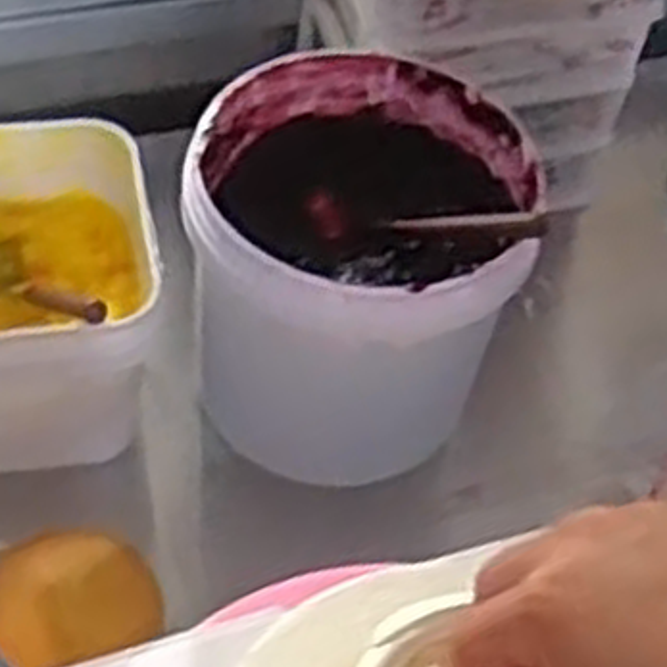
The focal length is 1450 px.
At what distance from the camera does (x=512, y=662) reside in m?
0.426

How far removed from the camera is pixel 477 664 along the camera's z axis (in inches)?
17.30

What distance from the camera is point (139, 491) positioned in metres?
0.968

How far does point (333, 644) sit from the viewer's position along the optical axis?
0.577m

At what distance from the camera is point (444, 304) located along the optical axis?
30.06 inches

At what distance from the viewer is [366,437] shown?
2.887 ft

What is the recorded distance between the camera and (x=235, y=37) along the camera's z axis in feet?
3.348

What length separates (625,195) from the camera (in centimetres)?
118.7

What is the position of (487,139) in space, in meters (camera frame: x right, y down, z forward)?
(0.091, -0.115, 0.857)

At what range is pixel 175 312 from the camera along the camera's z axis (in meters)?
0.936

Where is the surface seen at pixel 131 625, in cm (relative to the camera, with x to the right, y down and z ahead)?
(-10.9, 15.7, 78.4)

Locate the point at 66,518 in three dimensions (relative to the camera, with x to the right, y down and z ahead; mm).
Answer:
(-179, 123, 970)
